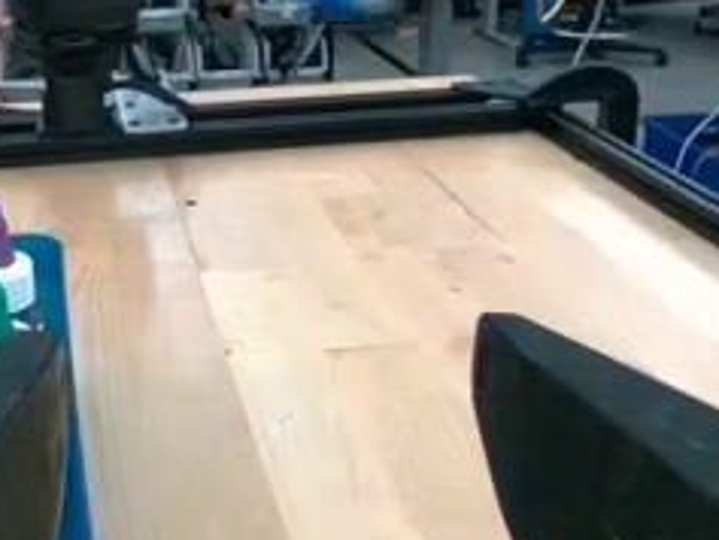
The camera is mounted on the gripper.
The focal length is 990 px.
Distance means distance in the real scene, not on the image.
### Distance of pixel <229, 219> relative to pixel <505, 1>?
3.147 meters

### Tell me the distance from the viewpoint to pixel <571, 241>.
0.619 meters

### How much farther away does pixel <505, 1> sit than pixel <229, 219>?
2.948 meters

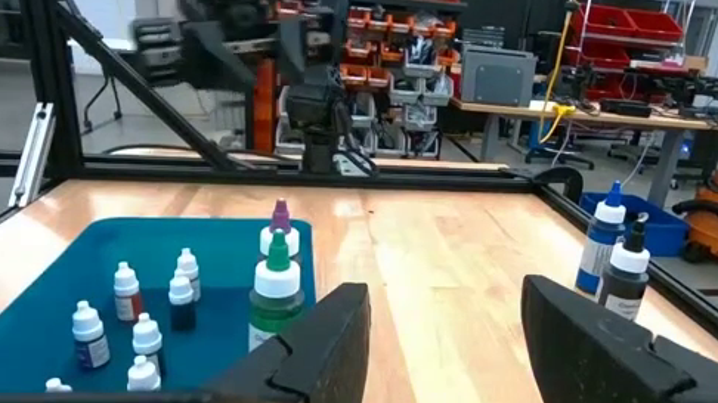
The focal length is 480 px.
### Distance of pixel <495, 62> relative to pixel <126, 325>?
1.945 meters

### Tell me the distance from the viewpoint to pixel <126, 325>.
0.399 meters

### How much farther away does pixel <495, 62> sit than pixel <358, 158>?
1.233 meters

